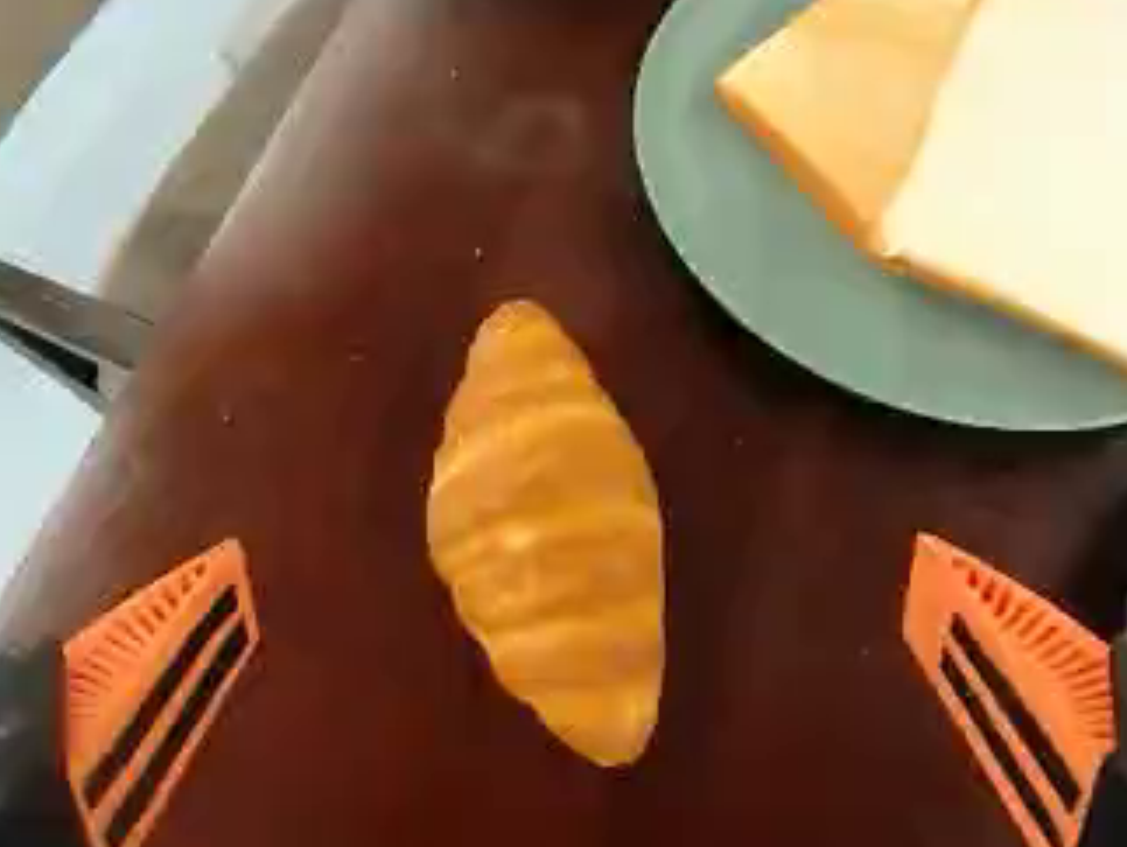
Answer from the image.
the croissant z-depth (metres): 0.23
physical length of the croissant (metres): 0.13
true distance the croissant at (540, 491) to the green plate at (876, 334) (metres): 0.14
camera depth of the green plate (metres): 0.30
